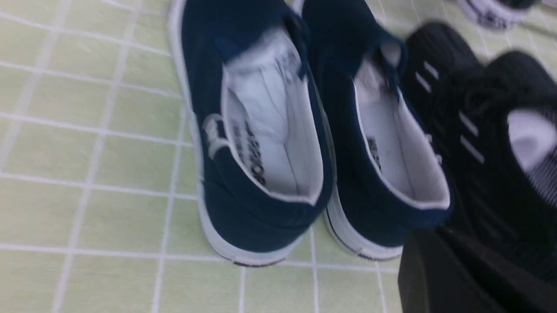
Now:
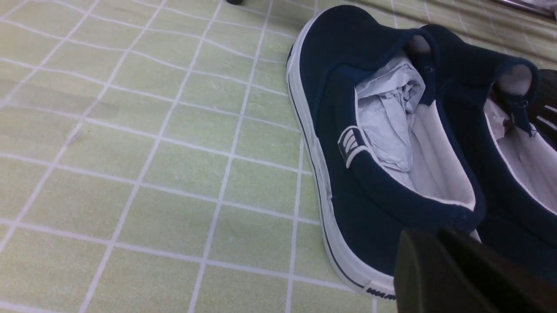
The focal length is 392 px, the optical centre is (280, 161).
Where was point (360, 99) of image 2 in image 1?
[239, 69]
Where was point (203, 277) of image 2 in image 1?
[70, 267]
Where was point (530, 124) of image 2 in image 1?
[399, 92]
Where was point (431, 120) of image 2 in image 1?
[302, 97]
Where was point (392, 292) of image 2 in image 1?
[255, 263]
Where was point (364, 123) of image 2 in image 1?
[244, 95]
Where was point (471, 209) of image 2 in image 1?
[313, 204]
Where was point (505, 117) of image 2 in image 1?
[381, 81]
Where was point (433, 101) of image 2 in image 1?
[305, 78]
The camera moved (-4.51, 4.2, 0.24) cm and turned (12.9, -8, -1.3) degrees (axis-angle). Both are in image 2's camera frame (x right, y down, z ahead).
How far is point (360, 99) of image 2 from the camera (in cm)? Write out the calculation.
Same point in image 1: (239, 69)
Lens distortion: small
Corrected for the turn = (239, 69) rotated by (-12.9, 8, 1.3) degrees = (296, 159)
Disparity in x = 296 - 360 = -64 px
Pixels from centre = 296 - 280 = 16 px
Depth = (focal length · move right - pixels from centre · move ahead) / disparity = (392 · (-4.51) - 16 · 0.24) / (-64) = (-1767.92 - 3.84) / (-64) = -1771.76 / (-64) = 27.7 cm
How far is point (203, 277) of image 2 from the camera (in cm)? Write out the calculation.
Same point in image 1: (70, 267)
Lens distortion: small
Corrected for the turn = (70, 267) rotated by (-12.9, 8, 1.3) degrees = (118, 354)
Disparity in x = 118 - 203 = -85 px
Pixels from centre = 118 - 280 = -162 px
Depth = (focal length · move right - pixels from centre · move ahead) / disparity = (392 · (-4.51) - (-162) · 0.24) / (-85) = (-1767.92 - (-38.88)) / (-85) = -1729.04 / (-85) = 20.3 cm
